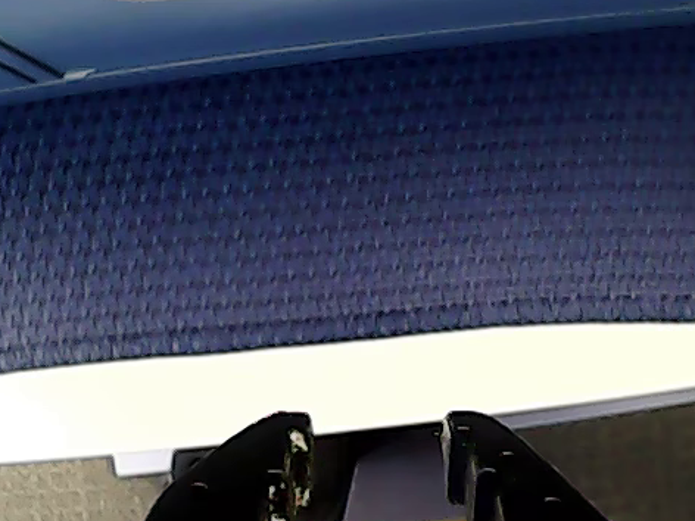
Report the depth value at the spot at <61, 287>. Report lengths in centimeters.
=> About 32.3 centimeters.
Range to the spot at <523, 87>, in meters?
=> About 0.316 meters.
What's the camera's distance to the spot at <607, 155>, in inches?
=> About 12.5 inches.
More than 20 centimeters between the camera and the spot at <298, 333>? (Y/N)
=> Y.
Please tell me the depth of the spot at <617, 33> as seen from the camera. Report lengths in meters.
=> About 0.315 meters.
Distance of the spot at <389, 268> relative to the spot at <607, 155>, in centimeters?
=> About 8.2 centimeters.
